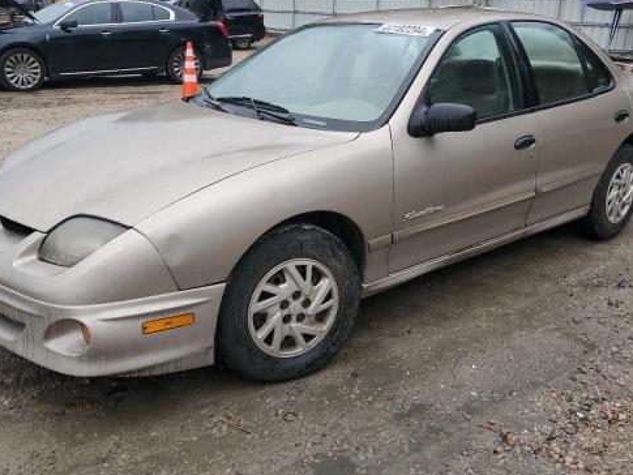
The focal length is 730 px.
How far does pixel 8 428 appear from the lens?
113 inches

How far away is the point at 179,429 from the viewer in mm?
2918

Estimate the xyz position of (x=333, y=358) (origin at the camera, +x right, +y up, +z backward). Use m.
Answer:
(0.08, -0.57, -3.49)

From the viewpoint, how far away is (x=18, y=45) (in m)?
11.7

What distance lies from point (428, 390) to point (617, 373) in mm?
930

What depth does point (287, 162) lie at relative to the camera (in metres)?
3.16

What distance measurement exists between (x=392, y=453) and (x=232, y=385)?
0.80 metres

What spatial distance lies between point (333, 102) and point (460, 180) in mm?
766

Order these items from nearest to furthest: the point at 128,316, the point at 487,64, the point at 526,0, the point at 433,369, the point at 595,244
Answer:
the point at 128,316 → the point at 433,369 → the point at 487,64 → the point at 595,244 → the point at 526,0

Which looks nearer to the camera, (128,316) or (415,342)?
(128,316)

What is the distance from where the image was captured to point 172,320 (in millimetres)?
2815

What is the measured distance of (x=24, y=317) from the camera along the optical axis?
2789 millimetres

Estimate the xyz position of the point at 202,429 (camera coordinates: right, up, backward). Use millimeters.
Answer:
(-453, -767, -2923)

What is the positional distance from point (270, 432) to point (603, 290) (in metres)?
2.47

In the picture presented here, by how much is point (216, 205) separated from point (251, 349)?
644 mm

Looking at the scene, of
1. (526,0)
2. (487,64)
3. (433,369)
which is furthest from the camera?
(526,0)

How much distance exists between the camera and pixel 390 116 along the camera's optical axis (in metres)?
3.54

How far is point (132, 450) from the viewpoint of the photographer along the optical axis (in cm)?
278

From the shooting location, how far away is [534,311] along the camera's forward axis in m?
4.12

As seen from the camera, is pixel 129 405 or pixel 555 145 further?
pixel 555 145

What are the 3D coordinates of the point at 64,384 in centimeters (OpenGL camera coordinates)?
(-110, -64, -318)

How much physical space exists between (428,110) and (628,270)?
206cm

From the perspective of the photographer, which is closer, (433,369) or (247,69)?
(433,369)
